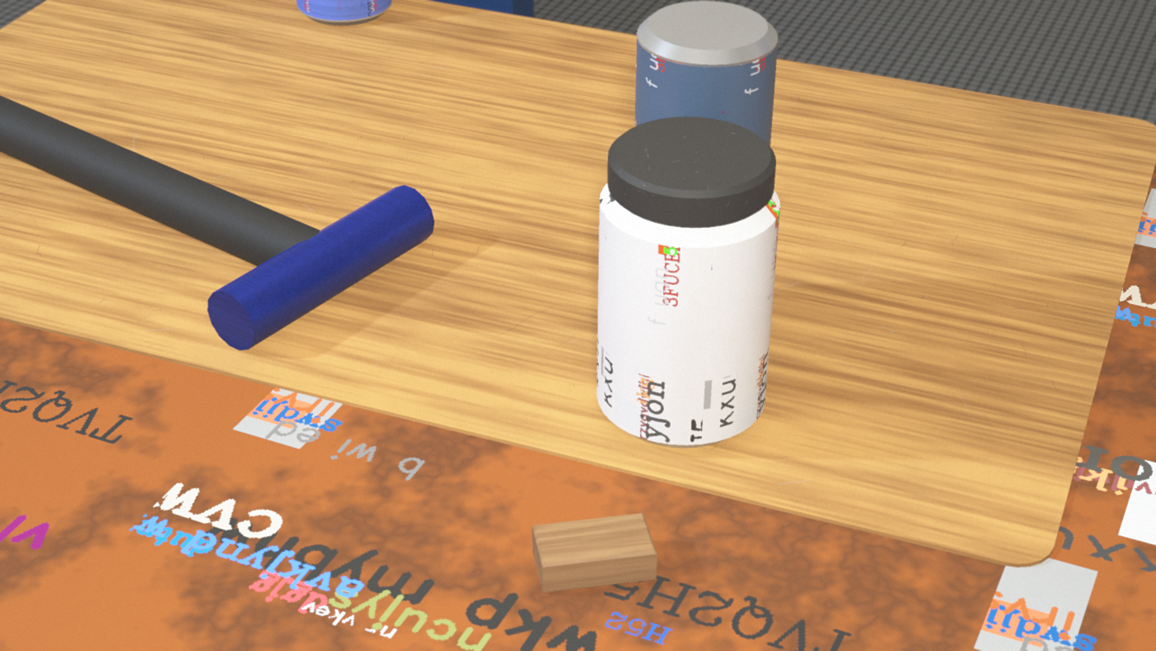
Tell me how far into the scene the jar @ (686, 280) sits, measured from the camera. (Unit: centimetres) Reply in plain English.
Close to 63.7 cm.
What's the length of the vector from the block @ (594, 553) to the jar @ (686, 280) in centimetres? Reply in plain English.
I'd say 10.1 cm.
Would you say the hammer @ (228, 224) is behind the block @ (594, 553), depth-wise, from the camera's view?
yes
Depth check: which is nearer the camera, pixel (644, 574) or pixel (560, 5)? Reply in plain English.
I'd say pixel (644, 574).
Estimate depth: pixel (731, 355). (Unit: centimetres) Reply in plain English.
I'd say 65.9 cm.
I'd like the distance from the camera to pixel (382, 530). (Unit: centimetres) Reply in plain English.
64.6 cm or so.
